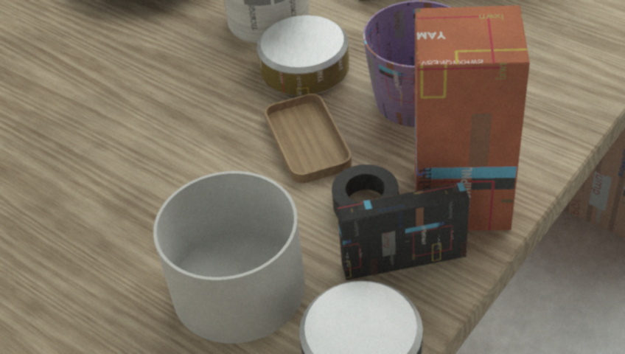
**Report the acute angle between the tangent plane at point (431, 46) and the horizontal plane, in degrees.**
approximately 0°

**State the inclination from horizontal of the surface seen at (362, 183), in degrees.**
approximately 90°

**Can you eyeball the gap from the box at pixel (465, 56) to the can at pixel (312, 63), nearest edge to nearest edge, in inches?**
approximately 5.1 in

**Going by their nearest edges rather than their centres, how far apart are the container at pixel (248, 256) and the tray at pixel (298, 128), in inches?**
approximately 2.6 in

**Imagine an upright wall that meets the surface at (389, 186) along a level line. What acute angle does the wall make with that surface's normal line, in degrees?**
approximately 0°

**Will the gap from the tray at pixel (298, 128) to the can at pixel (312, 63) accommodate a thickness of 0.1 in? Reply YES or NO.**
YES

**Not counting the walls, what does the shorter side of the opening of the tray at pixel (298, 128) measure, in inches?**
approximately 2.0 in

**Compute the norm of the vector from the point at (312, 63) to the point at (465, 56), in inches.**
approximately 9.6 in

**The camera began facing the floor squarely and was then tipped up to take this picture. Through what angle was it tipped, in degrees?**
approximately 44°

